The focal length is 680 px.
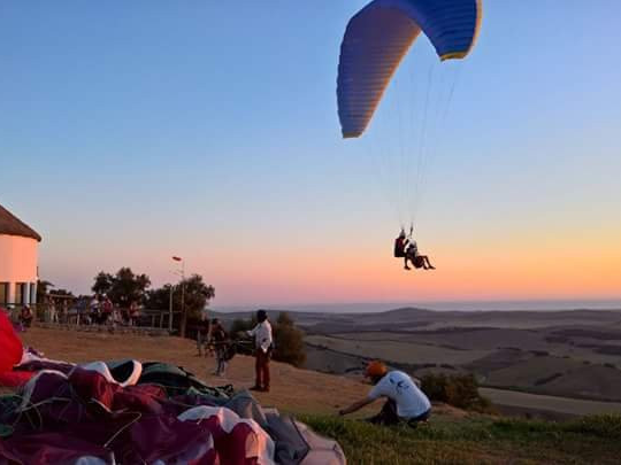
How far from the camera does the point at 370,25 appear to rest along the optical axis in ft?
38.6

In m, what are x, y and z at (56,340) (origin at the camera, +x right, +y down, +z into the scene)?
(-8.45, 3.60, 22.64)

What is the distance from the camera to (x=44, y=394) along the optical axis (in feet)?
13.7

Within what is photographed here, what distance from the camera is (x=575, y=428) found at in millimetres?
9035

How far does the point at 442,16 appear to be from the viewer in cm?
917

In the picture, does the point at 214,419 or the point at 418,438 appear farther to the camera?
the point at 418,438

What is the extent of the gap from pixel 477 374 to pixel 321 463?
40.6 meters

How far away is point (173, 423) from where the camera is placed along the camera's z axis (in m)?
4.01

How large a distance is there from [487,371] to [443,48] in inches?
1614

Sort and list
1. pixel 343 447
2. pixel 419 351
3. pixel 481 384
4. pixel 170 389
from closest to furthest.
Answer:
pixel 170 389
pixel 343 447
pixel 481 384
pixel 419 351

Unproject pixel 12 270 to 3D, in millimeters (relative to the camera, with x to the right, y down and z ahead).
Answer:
(-14129, 1797, 32149)

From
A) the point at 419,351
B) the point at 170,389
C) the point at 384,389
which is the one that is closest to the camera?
the point at 170,389

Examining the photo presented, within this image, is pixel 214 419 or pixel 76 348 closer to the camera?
pixel 214 419

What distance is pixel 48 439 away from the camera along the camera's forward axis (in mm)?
3741

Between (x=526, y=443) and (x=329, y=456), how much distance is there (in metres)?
4.13

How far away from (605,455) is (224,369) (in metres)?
11.3

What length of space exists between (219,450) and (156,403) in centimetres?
56

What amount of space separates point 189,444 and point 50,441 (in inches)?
29.7

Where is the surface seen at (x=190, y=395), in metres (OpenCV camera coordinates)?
(-0.86, 1.16, 4.87)

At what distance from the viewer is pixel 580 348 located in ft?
213

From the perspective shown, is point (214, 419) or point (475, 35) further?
point (475, 35)

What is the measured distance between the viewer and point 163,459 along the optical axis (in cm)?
375

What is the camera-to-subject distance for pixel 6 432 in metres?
3.87
